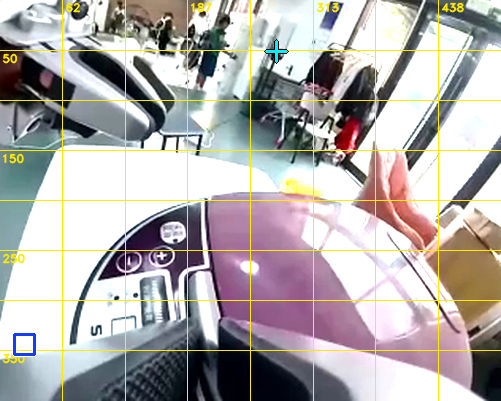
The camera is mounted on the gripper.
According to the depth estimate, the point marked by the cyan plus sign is 11.8ft from the camera.
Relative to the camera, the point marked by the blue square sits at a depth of 0.6ft.
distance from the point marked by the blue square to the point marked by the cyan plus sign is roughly 14.2ft
